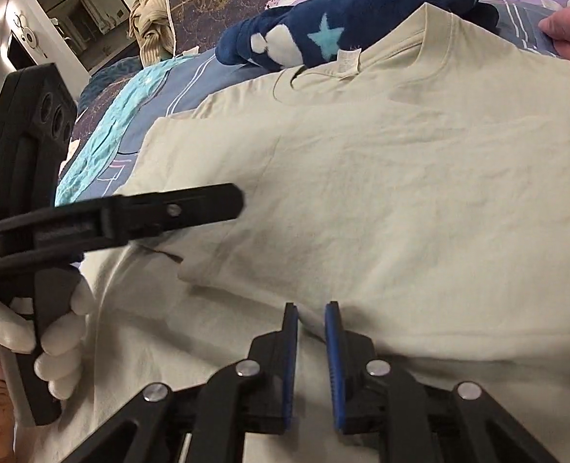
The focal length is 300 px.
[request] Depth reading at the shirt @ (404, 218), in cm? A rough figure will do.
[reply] Roughly 13 centimetres
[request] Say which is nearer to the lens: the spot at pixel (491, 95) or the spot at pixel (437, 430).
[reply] The spot at pixel (437, 430)
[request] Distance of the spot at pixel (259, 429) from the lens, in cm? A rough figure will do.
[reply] Roughly 7 centimetres
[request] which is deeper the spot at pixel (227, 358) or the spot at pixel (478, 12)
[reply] The spot at pixel (478, 12)
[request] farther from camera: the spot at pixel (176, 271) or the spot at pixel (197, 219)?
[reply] The spot at pixel (176, 271)
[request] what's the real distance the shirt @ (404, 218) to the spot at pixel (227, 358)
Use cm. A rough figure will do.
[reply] Roughly 10 centimetres
